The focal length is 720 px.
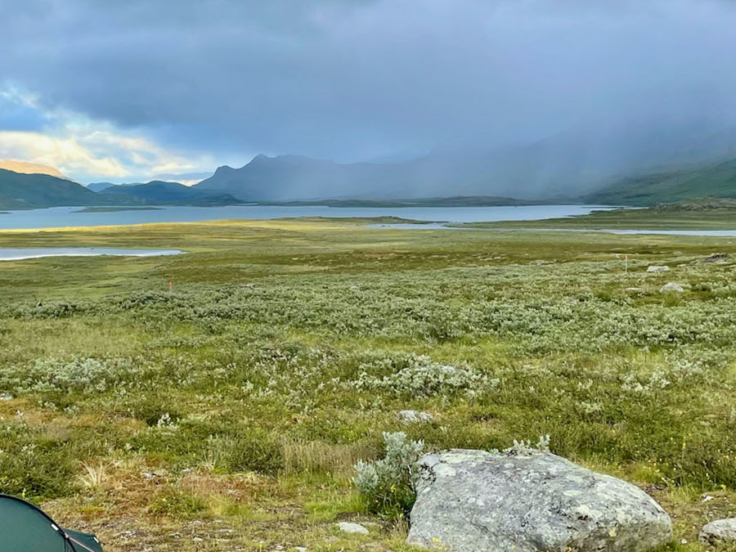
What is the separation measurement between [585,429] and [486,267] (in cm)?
5238

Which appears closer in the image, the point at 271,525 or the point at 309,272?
the point at 271,525

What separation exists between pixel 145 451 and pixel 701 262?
5307cm

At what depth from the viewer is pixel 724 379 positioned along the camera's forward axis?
2151cm

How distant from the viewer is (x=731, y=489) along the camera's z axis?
13.8 m

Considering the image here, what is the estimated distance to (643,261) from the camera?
213 ft

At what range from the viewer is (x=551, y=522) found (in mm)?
10670

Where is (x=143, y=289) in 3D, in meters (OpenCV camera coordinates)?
(-18.08, 1.08, 55.42)

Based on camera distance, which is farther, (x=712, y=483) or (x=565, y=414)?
(x=565, y=414)

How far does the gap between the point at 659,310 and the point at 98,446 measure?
2676cm

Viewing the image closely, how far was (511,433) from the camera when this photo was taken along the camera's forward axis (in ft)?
55.2

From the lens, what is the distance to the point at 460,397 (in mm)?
20510

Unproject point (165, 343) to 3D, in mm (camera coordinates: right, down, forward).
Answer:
(-9019, 3028, 30638)

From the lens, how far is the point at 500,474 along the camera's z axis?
11.9m

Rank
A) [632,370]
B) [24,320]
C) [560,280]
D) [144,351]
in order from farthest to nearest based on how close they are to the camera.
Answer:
[560,280]
[24,320]
[144,351]
[632,370]

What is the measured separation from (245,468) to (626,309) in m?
24.5

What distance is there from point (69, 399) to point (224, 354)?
7449 millimetres

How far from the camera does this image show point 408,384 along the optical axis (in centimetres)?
2189

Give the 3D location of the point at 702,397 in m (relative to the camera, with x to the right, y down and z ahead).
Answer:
(8.33, 3.15, 19.52)

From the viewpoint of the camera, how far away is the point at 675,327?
2943 cm

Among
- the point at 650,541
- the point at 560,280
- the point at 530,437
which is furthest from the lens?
the point at 560,280

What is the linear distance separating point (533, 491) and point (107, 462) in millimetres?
9263

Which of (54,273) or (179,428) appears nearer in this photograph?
(179,428)
